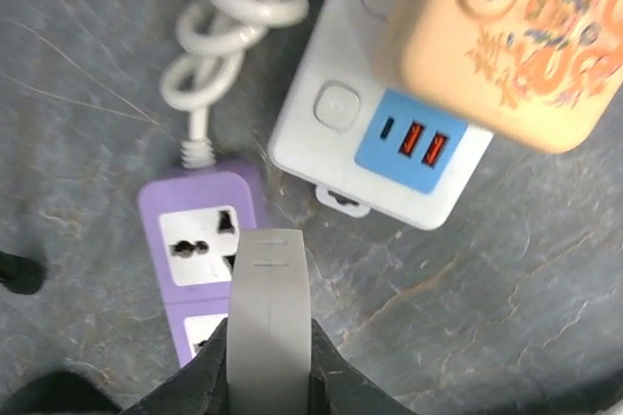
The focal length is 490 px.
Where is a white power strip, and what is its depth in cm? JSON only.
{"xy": [386, 153], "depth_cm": 18.8}
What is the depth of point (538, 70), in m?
0.12
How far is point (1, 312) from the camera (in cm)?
26.7
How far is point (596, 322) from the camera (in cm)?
23.8
